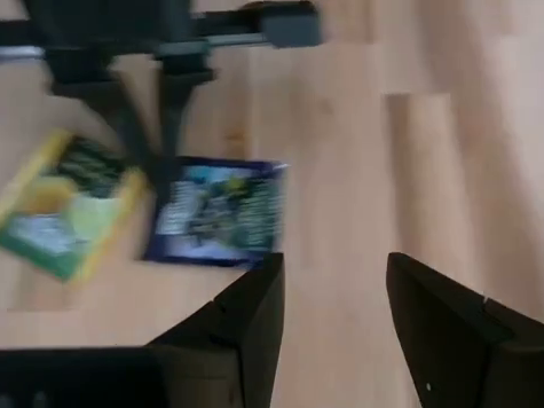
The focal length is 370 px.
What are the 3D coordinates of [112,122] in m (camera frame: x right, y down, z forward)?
(-0.075, -0.039, 0.185)

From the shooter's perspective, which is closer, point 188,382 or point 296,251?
point 188,382

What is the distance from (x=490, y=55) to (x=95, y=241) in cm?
28.4

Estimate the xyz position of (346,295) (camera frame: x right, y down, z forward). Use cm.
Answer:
(4.2, 5.1, 20.8)

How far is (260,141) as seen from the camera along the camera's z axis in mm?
234

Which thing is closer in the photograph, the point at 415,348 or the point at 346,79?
the point at 415,348

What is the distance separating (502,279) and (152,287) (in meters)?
0.201

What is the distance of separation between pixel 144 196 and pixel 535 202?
240 millimetres

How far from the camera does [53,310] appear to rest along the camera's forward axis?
20.7 centimetres

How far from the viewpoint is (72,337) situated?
8.00 inches

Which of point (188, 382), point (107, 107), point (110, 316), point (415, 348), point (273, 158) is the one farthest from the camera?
point (273, 158)

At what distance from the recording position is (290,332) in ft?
0.666

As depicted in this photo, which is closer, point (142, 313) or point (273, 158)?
point (142, 313)

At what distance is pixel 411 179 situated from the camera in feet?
0.740

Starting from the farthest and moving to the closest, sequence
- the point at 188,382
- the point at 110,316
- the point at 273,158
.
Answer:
1. the point at 273,158
2. the point at 110,316
3. the point at 188,382

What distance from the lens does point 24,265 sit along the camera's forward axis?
0.214m

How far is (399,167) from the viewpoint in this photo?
22.8cm

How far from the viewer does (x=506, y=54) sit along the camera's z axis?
0.249 metres

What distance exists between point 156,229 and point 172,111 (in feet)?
0.220

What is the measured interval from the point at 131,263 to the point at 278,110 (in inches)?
4.97

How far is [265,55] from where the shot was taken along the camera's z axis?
9.87 inches

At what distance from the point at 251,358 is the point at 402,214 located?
17.5cm

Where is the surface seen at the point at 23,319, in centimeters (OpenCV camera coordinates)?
(-13.0, 6.0, 20.7)
